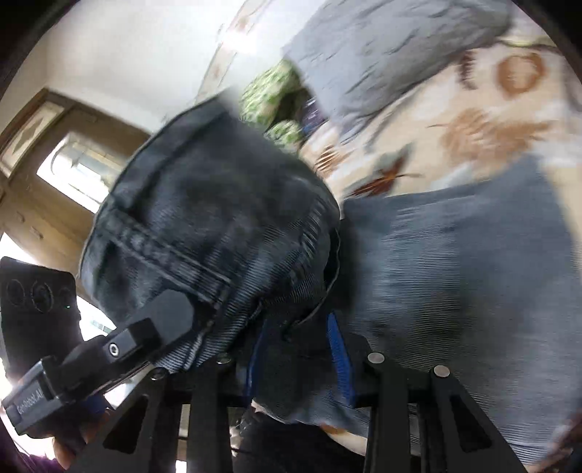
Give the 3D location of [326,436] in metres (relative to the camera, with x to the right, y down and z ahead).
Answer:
(0.035, 0.201, 0.187)

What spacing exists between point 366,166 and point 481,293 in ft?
0.977

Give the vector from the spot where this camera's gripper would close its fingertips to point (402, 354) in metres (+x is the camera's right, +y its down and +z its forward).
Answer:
(0.077, 0.034, 0.007)

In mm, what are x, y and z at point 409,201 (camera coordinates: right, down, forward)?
(115, -55, 198)

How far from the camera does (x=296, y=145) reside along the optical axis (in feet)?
2.031

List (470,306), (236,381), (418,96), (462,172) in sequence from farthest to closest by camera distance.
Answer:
(418,96), (462,172), (470,306), (236,381)

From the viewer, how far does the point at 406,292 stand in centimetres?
15.9

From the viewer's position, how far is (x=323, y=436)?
187 mm

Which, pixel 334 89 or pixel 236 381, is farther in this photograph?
pixel 334 89

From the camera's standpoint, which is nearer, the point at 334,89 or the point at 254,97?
the point at 334,89

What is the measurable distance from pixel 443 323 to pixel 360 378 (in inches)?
3.71

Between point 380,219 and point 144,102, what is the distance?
151.8 cm

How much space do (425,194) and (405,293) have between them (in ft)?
0.333

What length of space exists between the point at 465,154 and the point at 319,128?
1.633 ft

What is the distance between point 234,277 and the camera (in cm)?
9.9

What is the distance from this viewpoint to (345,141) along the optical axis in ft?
1.510

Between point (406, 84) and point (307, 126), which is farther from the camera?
point (307, 126)

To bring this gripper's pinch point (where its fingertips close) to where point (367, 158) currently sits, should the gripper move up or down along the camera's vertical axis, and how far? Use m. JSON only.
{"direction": "up", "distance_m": 0.209}

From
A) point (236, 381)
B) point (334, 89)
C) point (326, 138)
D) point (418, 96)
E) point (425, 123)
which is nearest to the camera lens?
point (236, 381)

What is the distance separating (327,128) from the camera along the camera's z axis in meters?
0.559

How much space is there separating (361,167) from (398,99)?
0.641 ft

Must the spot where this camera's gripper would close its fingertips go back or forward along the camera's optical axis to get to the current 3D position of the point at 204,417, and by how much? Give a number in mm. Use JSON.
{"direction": "back", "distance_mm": 79}

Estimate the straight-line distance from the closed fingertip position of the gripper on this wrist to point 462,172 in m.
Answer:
0.215

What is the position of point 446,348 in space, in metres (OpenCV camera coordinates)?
(0.099, 0.060, 0.112)

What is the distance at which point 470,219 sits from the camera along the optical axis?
0.129m

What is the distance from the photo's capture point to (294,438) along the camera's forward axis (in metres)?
0.192

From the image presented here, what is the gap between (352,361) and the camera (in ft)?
0.250
